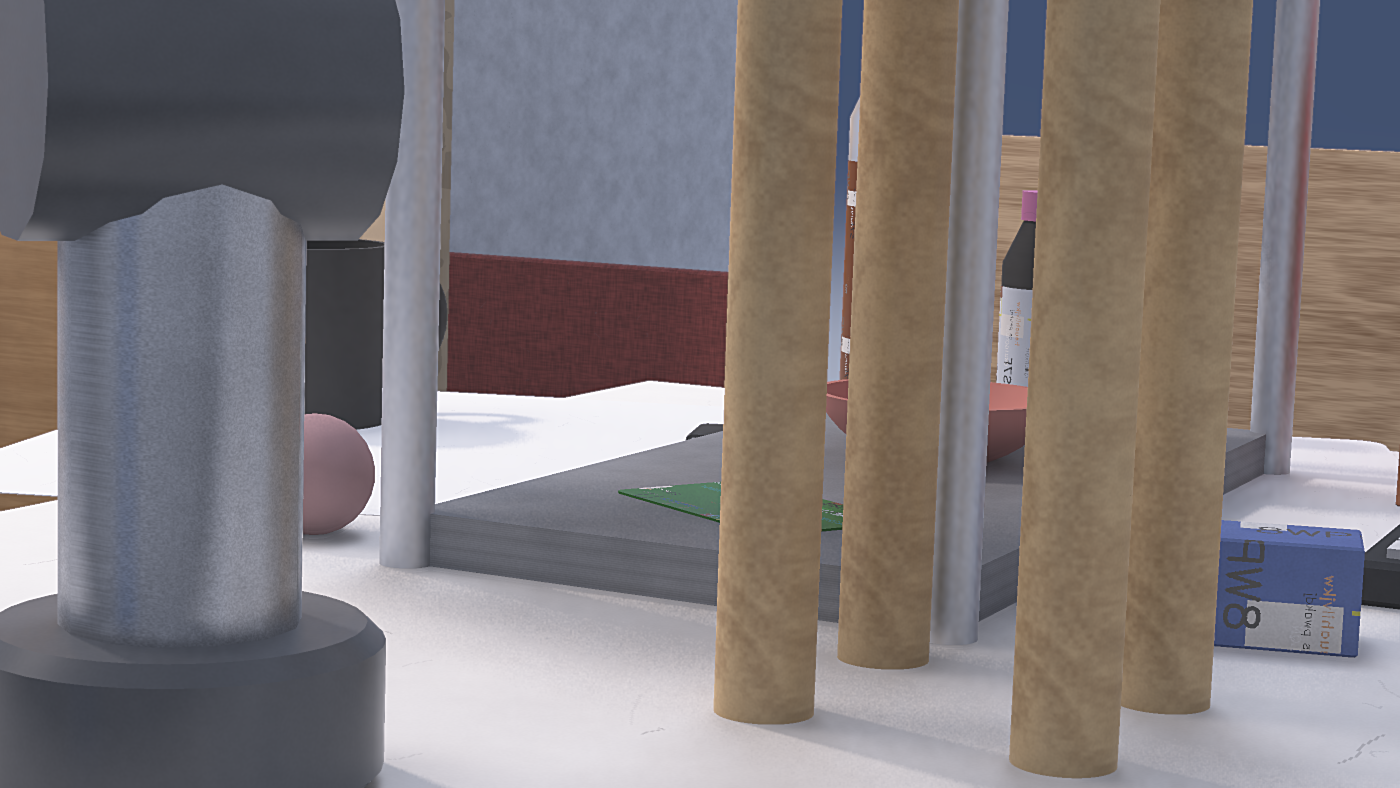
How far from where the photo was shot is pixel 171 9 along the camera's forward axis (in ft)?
1.565

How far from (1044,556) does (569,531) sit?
22.3 centimetres

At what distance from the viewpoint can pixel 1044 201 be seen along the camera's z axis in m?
0.545

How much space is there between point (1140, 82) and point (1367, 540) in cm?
37.5

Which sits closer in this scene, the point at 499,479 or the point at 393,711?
the point at 393,711

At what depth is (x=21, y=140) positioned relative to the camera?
1.594 ft

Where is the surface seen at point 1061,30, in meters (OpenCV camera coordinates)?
(0.079, -0.079, 0.537)

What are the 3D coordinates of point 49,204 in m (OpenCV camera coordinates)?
(-0.126, -0.037, 0.479)

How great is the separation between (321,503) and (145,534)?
0.971ft

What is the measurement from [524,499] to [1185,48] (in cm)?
28.9

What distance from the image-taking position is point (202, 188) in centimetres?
49.0

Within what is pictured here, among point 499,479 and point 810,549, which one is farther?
point 499,479

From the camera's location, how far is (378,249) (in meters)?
1.048

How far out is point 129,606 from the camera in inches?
19.67

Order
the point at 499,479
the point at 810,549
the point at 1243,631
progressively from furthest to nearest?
1. the point at 499,479
2. the point at 1243,631
3. the point at 810,549

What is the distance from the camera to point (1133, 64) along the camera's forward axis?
0.535m

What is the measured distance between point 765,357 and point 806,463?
0.028 meters

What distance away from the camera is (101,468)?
498 millimetres

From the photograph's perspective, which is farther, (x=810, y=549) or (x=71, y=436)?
(x=810, y=549)

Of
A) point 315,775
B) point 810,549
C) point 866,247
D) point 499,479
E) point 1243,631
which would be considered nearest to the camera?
point 315,775

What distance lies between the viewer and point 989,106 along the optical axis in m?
0.662

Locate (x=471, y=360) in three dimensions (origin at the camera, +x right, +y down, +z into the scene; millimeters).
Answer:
(-408, -60, 4394)
